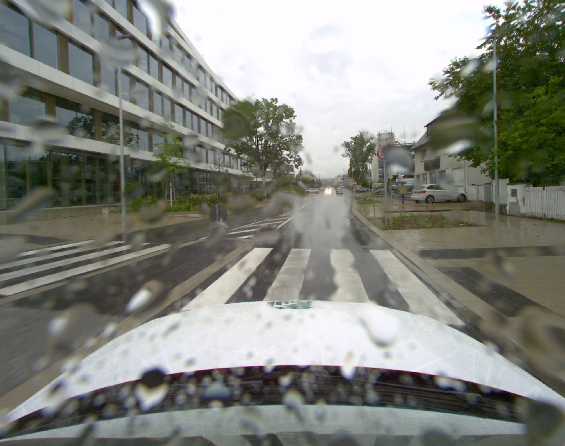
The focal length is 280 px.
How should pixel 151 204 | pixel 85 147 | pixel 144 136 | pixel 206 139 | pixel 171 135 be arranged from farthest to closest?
pixel 206 139 > pixel 144 136 > pixel 85 147 > pixel 171 135 > pixel 151 204

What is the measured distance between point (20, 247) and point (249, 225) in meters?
6.97

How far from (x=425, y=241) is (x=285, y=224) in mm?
5692

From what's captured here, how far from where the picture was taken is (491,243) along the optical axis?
703cm

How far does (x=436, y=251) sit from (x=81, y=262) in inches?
307

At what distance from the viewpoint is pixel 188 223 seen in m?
16.5

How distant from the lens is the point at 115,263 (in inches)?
234

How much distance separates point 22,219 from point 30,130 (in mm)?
12910

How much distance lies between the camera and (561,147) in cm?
1121

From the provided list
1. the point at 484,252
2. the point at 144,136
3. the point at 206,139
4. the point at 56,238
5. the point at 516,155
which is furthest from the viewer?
the point at 206,139

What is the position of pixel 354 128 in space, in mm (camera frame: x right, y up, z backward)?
(2966, 3858, -11337)

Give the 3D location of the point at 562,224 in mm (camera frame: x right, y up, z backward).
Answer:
(9713, -31, -9735)

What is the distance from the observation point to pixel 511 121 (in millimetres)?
12129

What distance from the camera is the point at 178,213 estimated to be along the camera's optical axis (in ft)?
54.2

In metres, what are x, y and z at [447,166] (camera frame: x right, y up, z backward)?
(16.41, 5.54, -27.49)

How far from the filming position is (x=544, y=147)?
42.0 ft

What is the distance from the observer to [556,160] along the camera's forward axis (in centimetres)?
904

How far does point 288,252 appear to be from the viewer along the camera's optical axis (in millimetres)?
6923

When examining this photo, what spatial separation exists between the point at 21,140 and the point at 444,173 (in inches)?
1462

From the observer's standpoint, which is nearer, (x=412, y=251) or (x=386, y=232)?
(x=412, y=251)

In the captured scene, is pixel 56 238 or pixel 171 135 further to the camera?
pixel 171 135

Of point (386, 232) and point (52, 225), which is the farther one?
point (52, 225)

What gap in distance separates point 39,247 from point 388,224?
1109cm
